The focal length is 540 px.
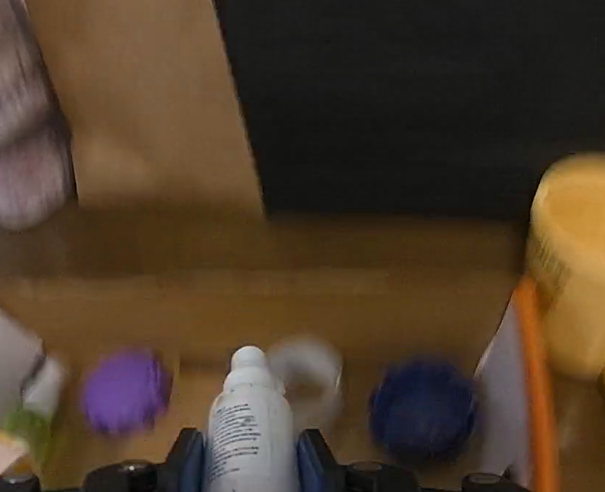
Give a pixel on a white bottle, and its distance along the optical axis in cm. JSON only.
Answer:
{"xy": [249, 466], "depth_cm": 11.7}

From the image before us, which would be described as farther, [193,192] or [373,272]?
[193,192]

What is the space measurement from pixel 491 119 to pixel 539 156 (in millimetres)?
41

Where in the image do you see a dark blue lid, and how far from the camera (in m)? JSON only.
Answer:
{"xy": [420, 408], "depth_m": 0.254}

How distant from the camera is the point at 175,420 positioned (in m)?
0.294

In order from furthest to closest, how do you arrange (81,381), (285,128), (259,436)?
(285,128) > (81,381) > (259,436)

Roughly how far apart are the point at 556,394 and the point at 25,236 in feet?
1.560

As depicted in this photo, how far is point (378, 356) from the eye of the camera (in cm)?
28.6

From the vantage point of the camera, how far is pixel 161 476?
0.096 meters

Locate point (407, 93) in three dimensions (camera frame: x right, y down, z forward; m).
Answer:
(0.067, -0.097, 0.332)

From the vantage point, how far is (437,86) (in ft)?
1.059

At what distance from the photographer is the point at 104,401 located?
0.953ft

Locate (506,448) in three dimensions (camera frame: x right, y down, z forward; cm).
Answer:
(8.9, 8.4, 20.9)

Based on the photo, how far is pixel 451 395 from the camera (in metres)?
0.254

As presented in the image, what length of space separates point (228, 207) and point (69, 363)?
0.184 m

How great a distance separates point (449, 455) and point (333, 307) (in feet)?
0.310

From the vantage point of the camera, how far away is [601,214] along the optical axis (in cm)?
27.6

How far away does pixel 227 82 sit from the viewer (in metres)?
0.392

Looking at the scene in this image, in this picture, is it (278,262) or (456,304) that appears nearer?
(456,304)
